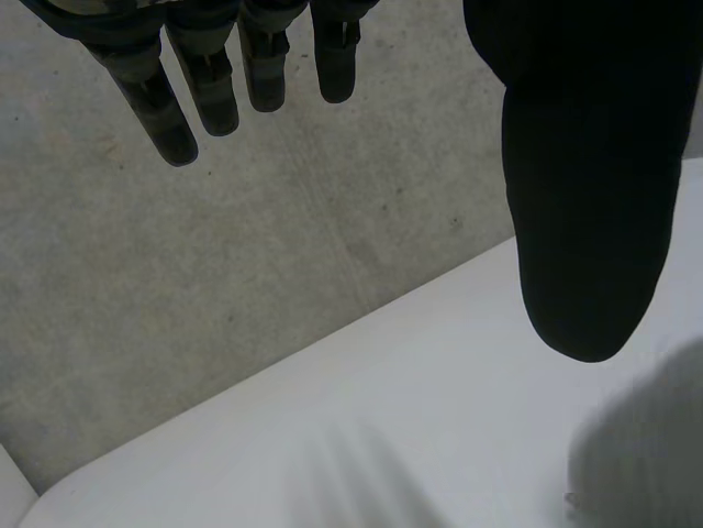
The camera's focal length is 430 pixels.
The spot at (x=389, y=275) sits 0.752 metres from the camera.
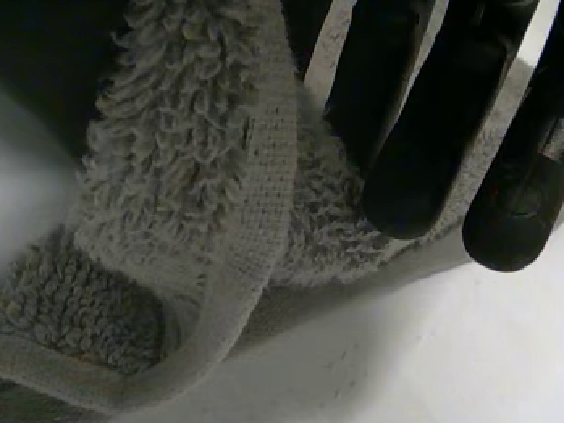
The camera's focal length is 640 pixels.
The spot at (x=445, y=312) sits 0.205 metres from the camera.
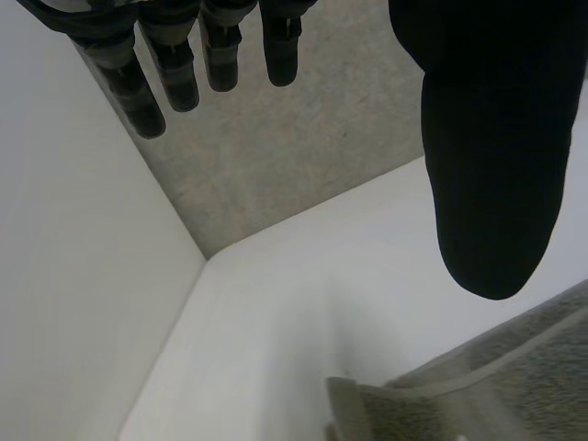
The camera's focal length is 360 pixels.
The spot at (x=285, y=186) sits 0.702 metres from the camera.
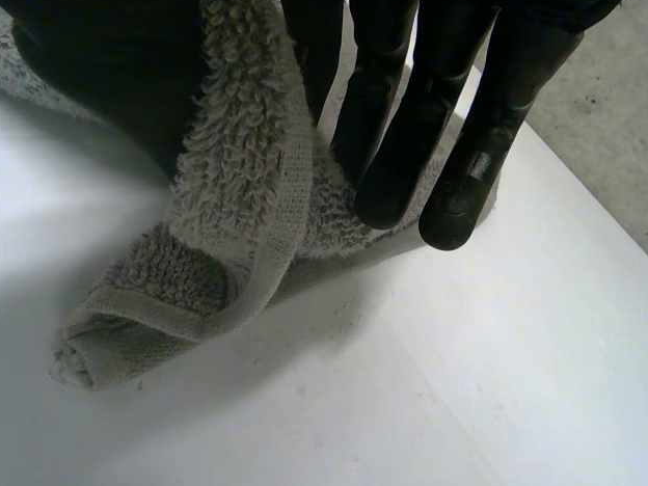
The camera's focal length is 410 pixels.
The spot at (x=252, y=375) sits 0.131 metres from the camera.
